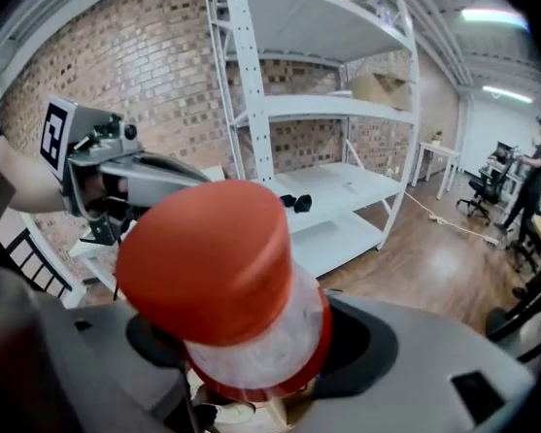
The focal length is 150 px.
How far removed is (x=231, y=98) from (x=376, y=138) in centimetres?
148.1

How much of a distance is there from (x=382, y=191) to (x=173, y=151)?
4.217 feet

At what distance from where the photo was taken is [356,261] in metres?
1.064

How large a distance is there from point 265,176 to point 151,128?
870 mm

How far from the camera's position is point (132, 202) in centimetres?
9.8

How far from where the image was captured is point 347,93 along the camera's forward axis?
0.495 meters

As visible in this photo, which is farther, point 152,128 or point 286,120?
point 286,120

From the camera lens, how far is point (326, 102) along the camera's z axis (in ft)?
1.210

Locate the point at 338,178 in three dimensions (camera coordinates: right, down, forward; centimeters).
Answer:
(44.6, -24.8, 90.3)

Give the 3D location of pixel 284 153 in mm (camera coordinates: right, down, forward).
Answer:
(108, -476, 1064)

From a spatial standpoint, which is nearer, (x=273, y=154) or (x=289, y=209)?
(x=289, y=209)

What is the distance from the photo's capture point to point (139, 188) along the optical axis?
9.6 centimetres

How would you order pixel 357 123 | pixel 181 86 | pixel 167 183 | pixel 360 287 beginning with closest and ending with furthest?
pixel 167 183, pixel 181 86, pixel 360 287, pixel 357 123

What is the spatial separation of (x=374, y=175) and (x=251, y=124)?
0.976 m

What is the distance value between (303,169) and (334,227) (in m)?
0.531

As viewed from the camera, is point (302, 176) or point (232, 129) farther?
point (302, 176)

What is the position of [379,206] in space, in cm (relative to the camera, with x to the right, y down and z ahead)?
(131.7, -11.9, 157.1)

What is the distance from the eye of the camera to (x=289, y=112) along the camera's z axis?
0.353 m

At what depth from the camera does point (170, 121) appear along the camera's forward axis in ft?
2.261

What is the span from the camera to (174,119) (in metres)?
0.693

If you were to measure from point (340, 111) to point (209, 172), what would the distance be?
2.548 feet

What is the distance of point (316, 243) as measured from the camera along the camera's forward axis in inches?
40.75

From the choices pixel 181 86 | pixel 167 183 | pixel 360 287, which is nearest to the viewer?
pixel 167 183
